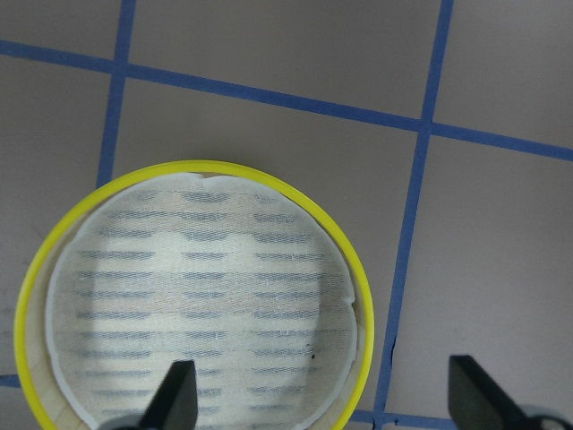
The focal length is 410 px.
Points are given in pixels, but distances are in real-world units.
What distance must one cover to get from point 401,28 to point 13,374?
39.2 centimetres

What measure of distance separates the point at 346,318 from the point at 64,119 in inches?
9.79

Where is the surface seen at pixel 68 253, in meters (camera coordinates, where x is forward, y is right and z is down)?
(0.263, -0.142, 0.027)

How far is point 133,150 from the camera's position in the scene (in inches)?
11.98

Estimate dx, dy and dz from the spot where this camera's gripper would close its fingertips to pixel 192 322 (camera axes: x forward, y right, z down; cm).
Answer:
(13.3, -8.1, 1.8)

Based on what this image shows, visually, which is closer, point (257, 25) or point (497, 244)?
point (257, 25)

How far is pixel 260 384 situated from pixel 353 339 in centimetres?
7.5

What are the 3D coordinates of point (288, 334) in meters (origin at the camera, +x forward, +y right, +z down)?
(0.300, -0.002, 0.089)

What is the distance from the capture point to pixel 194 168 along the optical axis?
25.4 centimetres

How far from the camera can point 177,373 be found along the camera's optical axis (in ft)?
0.439

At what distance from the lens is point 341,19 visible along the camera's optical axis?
1.035 feet

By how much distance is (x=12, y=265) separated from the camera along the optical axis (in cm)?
29.9

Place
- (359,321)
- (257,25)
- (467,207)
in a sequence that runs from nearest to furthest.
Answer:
(359,321)
(257,25)
(467,207)

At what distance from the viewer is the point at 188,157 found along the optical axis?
0.309 m

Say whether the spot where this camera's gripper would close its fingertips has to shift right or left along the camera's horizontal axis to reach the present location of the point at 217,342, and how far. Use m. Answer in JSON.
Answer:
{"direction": "left", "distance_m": 0.064}

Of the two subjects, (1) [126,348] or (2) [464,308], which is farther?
(2) [464,308]

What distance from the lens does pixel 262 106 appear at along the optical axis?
1.027ft

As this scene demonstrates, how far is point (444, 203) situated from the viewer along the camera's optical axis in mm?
333

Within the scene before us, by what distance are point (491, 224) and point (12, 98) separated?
1.237 feet

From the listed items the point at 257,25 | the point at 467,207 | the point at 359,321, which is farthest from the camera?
the point at 467,207

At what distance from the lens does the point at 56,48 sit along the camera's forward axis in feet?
0.966

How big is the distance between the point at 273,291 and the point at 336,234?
6.9 centimetres

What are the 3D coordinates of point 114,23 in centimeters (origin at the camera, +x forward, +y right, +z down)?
(29.8, -12.8, -13.6)

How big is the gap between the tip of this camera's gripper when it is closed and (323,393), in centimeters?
15.6

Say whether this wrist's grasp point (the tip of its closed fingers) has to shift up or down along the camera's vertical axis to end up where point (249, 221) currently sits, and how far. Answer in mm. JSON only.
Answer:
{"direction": "up", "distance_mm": 53}

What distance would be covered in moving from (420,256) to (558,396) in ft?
0.586
